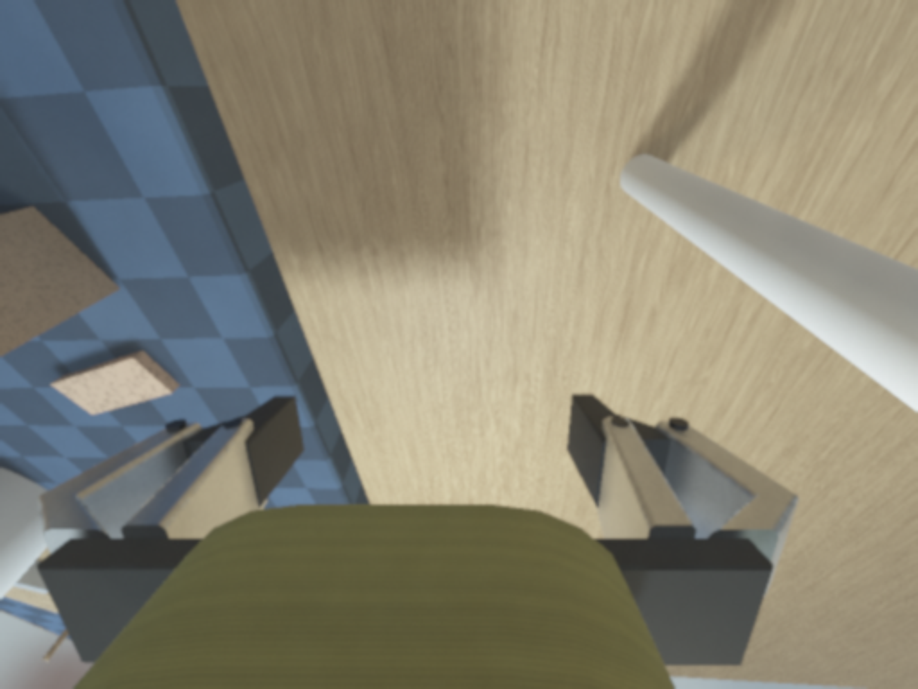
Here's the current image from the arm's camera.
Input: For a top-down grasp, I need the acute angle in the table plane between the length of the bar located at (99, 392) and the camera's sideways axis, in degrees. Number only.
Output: 19
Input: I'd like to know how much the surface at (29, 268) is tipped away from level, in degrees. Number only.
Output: 90
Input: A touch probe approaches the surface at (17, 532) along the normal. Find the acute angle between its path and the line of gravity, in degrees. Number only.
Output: 87
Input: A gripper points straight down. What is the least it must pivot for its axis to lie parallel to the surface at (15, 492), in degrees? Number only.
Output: 5
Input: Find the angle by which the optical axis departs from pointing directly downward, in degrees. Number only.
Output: 37
